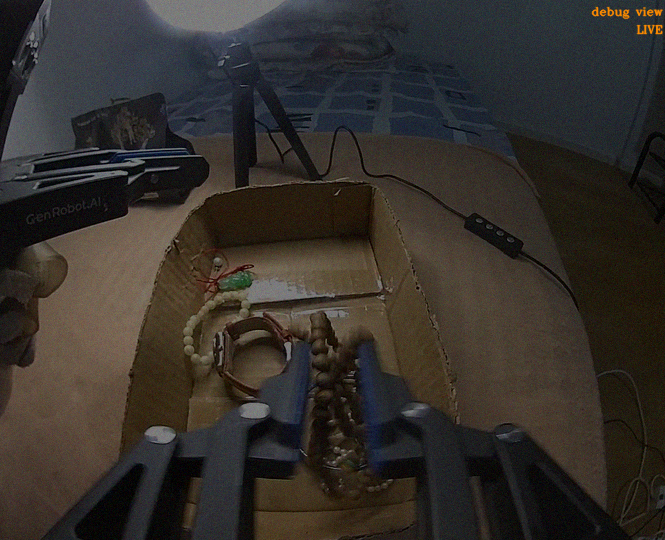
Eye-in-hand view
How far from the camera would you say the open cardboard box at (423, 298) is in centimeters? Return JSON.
{"result_cm": 18.2}
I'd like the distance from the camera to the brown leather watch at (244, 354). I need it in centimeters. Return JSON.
{"result_cm": 22.4}
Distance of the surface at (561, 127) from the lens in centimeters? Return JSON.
{"result_cm": 121.5}
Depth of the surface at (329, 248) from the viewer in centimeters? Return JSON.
{"result_cm": 29.6}
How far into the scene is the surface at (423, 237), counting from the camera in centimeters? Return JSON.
{"result_cm": 31.3}
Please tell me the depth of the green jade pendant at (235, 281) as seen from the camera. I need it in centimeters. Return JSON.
{"result_cm": 26.2}
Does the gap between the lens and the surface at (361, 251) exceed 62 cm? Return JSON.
{"result": false}
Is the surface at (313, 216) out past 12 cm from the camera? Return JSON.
{"result": true}
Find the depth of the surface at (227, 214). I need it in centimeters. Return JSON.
{"result_cm": 28.1}
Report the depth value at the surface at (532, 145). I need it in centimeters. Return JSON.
{"result_cm": 126.9}
